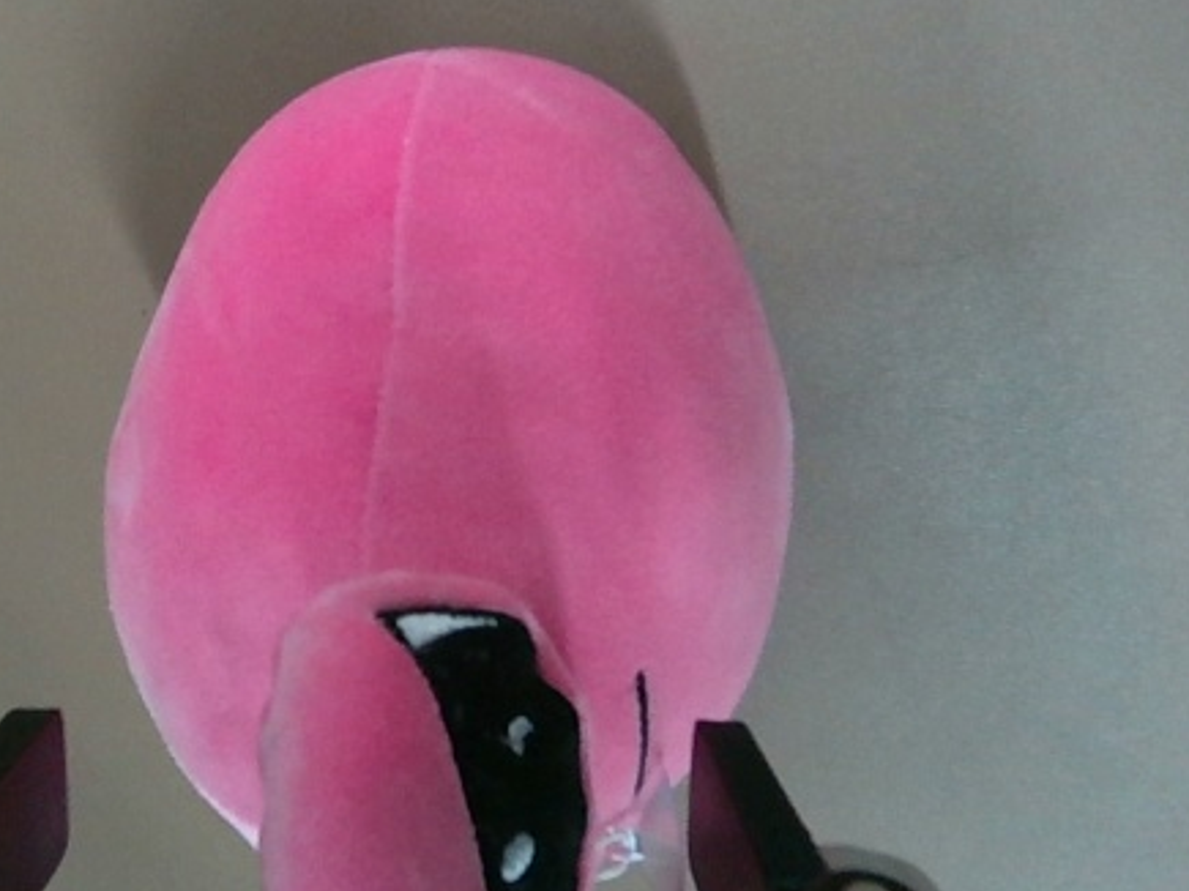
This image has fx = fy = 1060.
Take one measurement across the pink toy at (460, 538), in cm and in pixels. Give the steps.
True size ≈ 11.8 cm
Opposite edges: (107, 538), (783, 538)
Size in the image = 783 − 107 = 676 px
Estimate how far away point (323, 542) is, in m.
0.15
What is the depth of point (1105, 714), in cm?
28.5
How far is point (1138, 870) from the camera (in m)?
0.31
